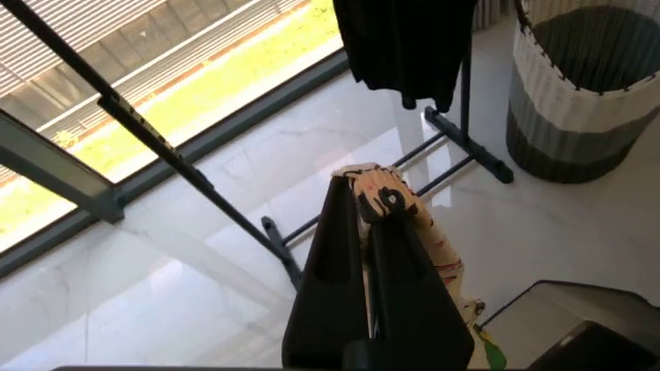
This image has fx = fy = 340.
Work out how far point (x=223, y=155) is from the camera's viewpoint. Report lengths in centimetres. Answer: 141.1
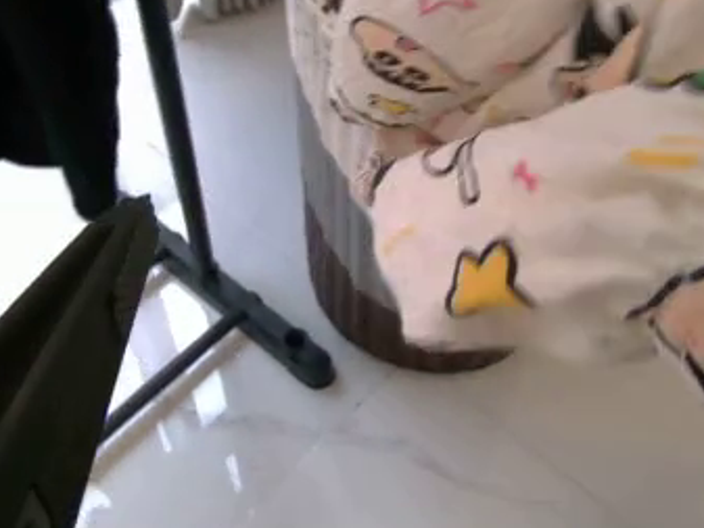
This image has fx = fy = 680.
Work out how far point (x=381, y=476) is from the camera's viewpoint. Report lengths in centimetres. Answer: 75.8
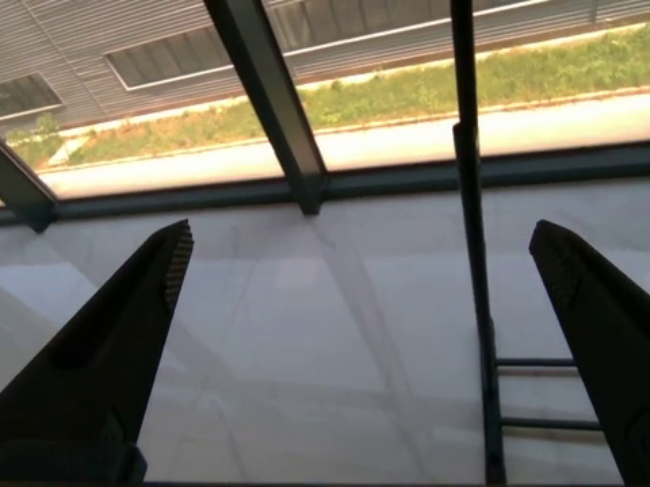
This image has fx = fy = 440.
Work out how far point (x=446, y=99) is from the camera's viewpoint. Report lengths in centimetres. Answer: 125.0
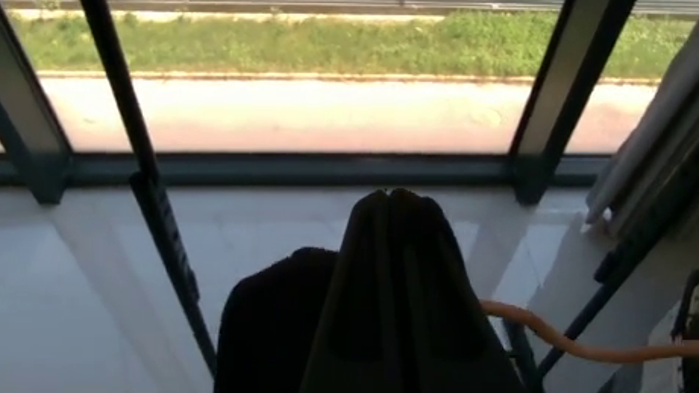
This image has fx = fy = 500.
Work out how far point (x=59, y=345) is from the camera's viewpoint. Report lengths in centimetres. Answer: 99.6
